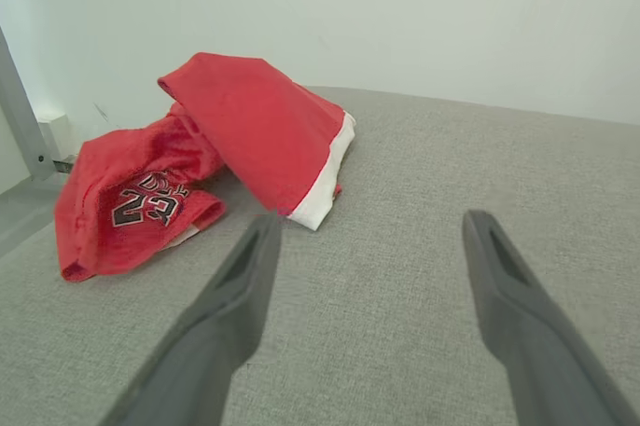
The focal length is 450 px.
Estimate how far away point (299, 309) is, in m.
0.246
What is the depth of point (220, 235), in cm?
29.6
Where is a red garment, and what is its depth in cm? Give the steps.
Pixel: (132, 209)
Edges: (107, 134), (155, 250)
Span in the image = √((155 - 107)² + (250 - 134)²) = 126 px
Physical span ≈ 8.2 cm
Depth = focal length · physical span / span in the image = 450 · 8.2 / 126 = 29.3 cm
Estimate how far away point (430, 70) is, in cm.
65.8
